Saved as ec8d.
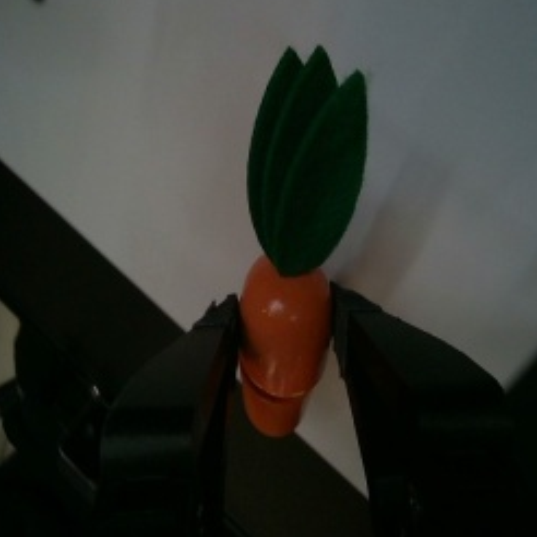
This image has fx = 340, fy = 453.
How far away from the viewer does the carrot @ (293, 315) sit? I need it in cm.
About 11.7 centimetres.

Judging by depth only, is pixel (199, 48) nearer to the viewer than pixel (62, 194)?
Yes

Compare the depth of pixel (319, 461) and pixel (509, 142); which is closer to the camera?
Pixel (509, 142) is the nearer one.

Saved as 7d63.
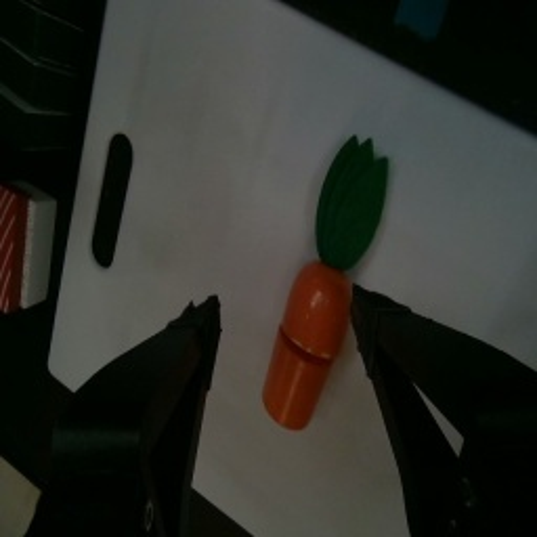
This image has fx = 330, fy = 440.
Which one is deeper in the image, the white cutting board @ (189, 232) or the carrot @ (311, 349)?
The white cutting board sits farther back.

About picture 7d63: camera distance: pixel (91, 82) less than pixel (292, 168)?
No

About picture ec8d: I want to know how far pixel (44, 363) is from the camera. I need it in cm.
I'd estimate 30.5 centimetres.

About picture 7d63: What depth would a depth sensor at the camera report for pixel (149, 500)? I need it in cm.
Approximately 7.4 centimetres.

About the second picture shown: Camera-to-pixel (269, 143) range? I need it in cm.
20.9 centimetres or so.

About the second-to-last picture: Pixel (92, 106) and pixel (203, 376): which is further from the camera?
My answer is pixel (92, 106).

